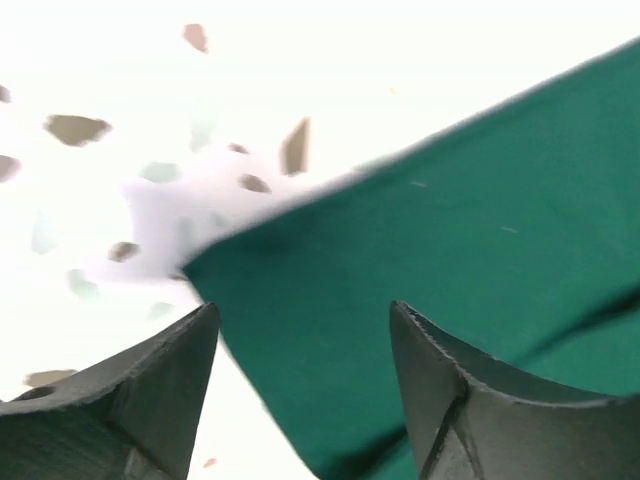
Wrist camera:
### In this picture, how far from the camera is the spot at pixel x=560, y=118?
19.4 cm

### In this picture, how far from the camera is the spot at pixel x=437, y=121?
17.4 cm

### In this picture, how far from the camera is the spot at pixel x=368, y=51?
15.3 cm

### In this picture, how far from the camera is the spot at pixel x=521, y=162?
19.7 cm

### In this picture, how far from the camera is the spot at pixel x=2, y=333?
15.1 cm

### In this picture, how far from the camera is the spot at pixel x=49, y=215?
14.0 cm

